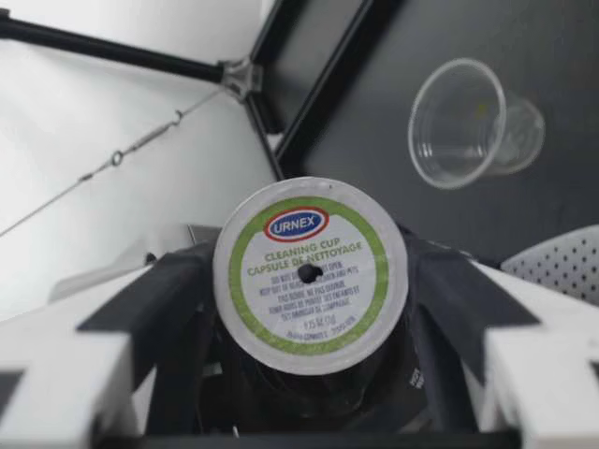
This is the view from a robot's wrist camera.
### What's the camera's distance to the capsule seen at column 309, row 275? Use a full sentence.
From the lens, the capsule seen at column 309, row 275 is about 116 millimeters away.

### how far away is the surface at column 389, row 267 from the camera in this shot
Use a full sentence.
In camera coordinates, the surface at column 389, row 267 has a depth of 116 millimeters.

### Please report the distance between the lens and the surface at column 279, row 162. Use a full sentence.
The distance between the lens and the surface at column 279, row 162 is 726 millimeters.

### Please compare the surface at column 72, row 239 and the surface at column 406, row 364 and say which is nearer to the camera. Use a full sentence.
Between the surface at column 72, row 239 and the surface at column 406, row 364, the one that comes first in depth is the surface at column 406, row 364.

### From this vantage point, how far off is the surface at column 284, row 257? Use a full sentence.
The distance between the lens and the surface at column 284, row 257 is 116 millimeters.

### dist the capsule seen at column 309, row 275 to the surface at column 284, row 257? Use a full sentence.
The Euclidean distance from the capsule seen at column 309, row 275 to the surface at column 284, row 257 measures 6 millimeters.

